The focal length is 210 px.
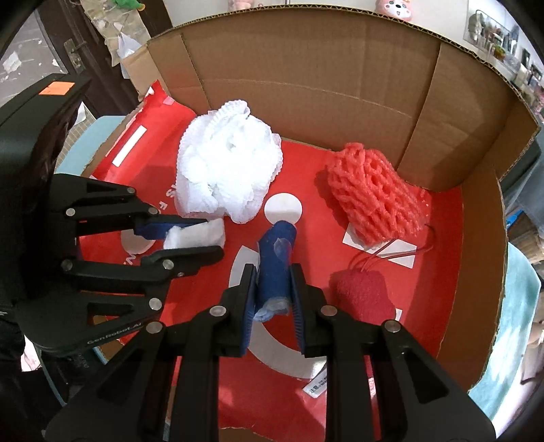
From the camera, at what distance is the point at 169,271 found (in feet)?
0.35

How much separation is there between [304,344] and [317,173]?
15.2cm

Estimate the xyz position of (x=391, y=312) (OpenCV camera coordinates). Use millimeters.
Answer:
(74, 59, 103)

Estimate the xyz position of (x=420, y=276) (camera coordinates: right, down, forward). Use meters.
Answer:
(0.120, 0.048, 0.132)

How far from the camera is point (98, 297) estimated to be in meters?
0.07

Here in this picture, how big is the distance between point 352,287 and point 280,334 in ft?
0.20

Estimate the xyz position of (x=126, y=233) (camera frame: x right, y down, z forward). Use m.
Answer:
(-0.149, 0.017, 0.180)

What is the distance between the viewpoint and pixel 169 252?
0.382 ft

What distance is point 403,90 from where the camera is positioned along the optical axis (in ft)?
0.34

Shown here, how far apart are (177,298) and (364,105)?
0.699ft

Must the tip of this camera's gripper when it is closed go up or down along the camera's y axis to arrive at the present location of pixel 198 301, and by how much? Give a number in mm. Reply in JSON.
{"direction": "down", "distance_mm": 30}

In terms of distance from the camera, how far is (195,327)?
66 millimetres

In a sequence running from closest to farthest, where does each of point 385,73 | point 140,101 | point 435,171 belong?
1. point 385,73
2. point 435,171
3. point 140,101

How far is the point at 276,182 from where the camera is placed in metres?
0.19

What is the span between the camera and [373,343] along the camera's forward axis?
0.06 meters

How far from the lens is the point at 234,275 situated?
0.15 meters

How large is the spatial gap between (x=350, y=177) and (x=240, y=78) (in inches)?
5.27

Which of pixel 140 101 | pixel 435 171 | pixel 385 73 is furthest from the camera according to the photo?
pixel 140 101

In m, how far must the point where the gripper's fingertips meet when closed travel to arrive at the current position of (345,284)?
0.05

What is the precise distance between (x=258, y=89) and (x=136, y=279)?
7.01 inches

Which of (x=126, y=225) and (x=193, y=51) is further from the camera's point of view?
(x=193, y=51)

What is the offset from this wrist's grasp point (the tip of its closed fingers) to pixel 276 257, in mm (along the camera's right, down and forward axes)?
(2, -13, -9)

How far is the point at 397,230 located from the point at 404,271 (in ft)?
0.16

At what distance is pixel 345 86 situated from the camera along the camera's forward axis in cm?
12.6

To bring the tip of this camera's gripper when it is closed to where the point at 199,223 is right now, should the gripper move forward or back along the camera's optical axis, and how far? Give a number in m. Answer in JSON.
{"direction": "forward", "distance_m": 0.019}

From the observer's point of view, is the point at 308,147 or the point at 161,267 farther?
the point at 308,147
